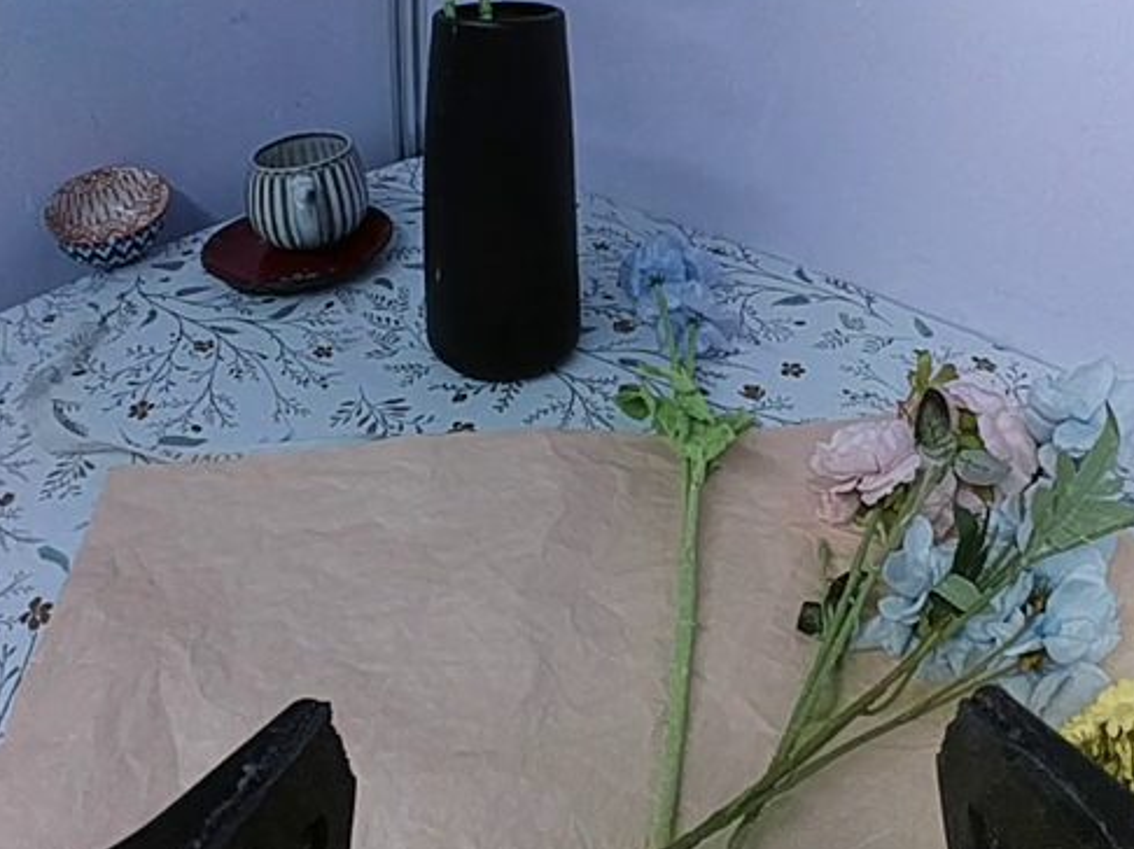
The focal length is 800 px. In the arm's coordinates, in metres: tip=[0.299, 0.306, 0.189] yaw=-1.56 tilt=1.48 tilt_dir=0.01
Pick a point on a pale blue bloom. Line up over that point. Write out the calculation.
Pale blue bloom: at (1069, 402)
Where the gripper would land: below the image
Gap right in the image ≈ 0.209 m
Gap up in the image ≈ 0.221 m
Image right, in the arm's axes = (cos(yaw), sin(yaw)) = (cos(-1.56), sin(-1.56)) = (0.011, -1.000)
Image up, in the arm's axes = (-sin(yaw), cos(yaw)) = (1.000, 0.011)
Move = gap right × image right + gap up × image up = 0.209 × (0.011, -1.000) + 0.221 × (1.000, 0.011) = (0.223, -0.207) m
Goal = tip + move = (0.299, 0.306) + (0.223, -0.207) = (0.522, 0.099) m
Length of the move = √(0.223² + (-0.207)²) = 0.304 m
Lined up to begin with (within 0.02 m)? 0.304 ≥ 0.02, so no
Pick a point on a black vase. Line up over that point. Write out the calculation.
Black vase: at (500, 134)
Where the gripper would land: below the image
Gap right in the image ≈ -0.069 m
Gap up in the image ≈ 0.343 m
Image right, in the arm's axes = (cos(yaw), sin(yaw)) = (cos(-1.56), sin(-1.56)) = (0.011, -1.000)
Image up, in the arm's axes = (-sin(yaw), cos(yaw)) = (1.000, 0.011)
Move = gap right × image right + gap up × image up = -0.069 × (0.011, -1.000) + 0.343 × (1.000, 0.011) = (0.342, 0.073) m
Goal = tip + move = (0.299, 0.306) + (0.342, 0.073) = (0.641, 0.379) m
Length of the move = √(0.342² + 0.073²) = 0.350 m
Lined up to begin with (within 0.02 m)? 0.350 ≥ 0.02, so no
